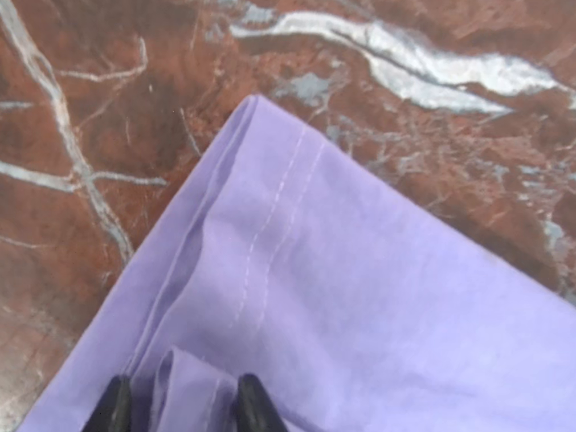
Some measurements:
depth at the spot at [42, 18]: 0.085 m
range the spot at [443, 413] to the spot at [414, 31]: 0.102 m
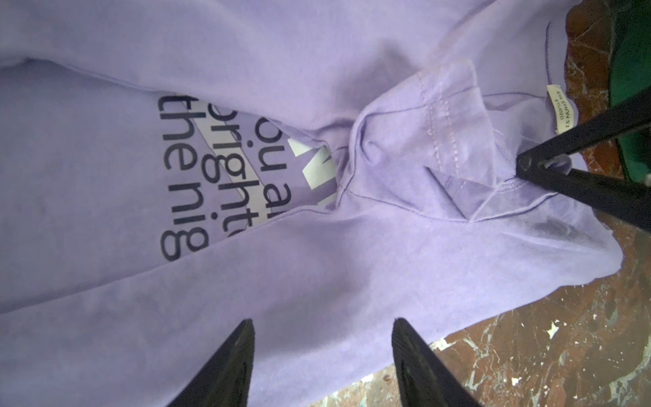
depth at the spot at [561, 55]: 0.193 m
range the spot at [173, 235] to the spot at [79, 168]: 0.046 m
